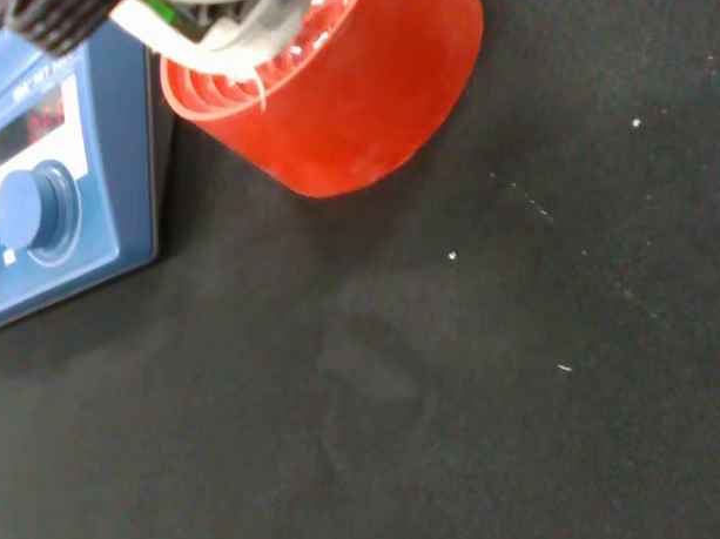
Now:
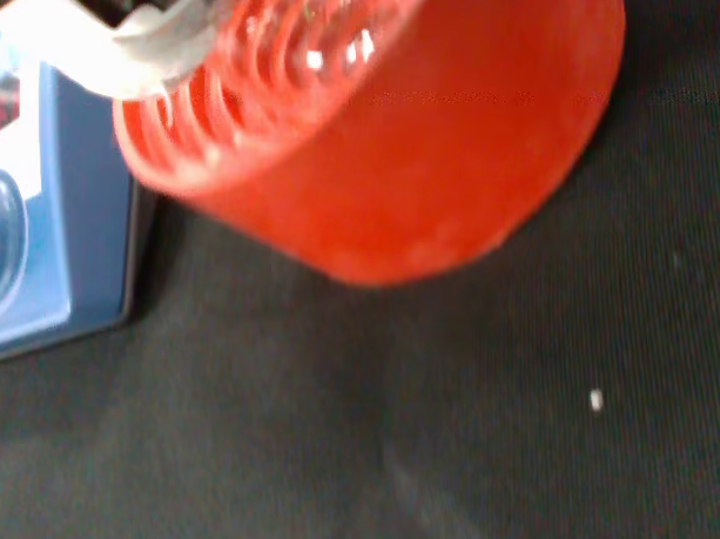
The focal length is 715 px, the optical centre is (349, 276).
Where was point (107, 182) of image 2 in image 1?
[133, 162]
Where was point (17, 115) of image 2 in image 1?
[62, 122]
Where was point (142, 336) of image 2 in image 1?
[168, 270]
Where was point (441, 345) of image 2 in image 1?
[366, 242]
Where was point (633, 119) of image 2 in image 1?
[471, 91]
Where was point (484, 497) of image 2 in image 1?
[393, 321]
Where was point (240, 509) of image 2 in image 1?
[250, 361]
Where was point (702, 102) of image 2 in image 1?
[507, 79]
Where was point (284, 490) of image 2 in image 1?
[278, 344]
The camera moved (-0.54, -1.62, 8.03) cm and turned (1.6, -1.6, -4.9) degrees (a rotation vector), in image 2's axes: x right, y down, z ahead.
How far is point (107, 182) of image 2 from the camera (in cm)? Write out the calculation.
Same point in image 1: (133, 162)
Lens distortion: small
With the camera's turn undone = (133, 162) rotated by (-1.6, 1.6, 4.9) degrees = (165, 166)
Shift in x = 165 - 107 = 58 px
Pixels from centre = 165 - 349 = -184 px
Depth = (focal length * move right - pixels from centre * move ahead) / shift = (715 * (-0.54) - (-184) * 8.03) / 58 = (-386.1 - (-1477.52)) / 58 = 1091.42 / 58 = 18.8 cm
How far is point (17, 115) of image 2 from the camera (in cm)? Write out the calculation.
Same point in image 1: (62, 122)
Lens distortion: small
With the camera's turn undone = (62, 122) rotated by (-1.6, 1.6, 4.9) degrees = (100, 122)
Shift in x = 100 - 17 = 83 px
Pixels from centre = 100 - 349 = -249 px
Depth = (focal length * move right - pixels from centre * move ahead) / shift = (715 * (-0.54) - (-249) * 8.03) / 83 = (-386.1 - (-1999.47)) / 83 = 1613.37 / 83 = 19.4 cm
